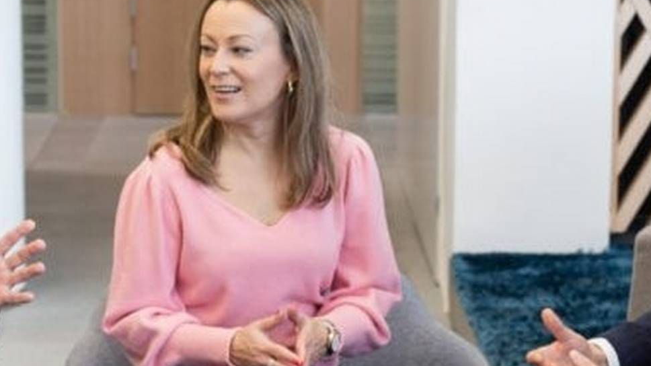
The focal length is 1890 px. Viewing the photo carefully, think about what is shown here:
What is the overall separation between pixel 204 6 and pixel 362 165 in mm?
441

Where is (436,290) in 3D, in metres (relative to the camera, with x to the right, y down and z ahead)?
(0.41, 0.40, 7.05)

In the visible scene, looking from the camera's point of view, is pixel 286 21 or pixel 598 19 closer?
pixel 286 21

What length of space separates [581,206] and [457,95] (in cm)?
59

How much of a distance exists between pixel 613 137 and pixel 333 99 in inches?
131

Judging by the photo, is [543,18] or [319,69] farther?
[543,18]

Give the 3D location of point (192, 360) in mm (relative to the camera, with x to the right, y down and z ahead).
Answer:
(-223, 296, 3150)

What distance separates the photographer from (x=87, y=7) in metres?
11.3

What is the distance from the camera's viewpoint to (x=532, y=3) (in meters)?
6.46

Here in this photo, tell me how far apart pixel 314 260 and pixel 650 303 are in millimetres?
627

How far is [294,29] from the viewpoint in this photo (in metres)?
3.37

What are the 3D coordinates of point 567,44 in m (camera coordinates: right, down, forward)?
(0.83, -0.48, 6.50)

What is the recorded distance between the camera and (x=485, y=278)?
20.4ft

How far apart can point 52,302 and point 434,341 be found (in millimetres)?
3712

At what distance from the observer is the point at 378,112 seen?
1127cm

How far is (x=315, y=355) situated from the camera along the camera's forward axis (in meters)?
3.17

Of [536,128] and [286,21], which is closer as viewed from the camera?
[286,21]

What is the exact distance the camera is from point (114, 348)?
335 cm

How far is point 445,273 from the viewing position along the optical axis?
267 inches

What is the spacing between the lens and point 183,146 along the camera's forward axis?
3362mm

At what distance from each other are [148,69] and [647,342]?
8.45 metres
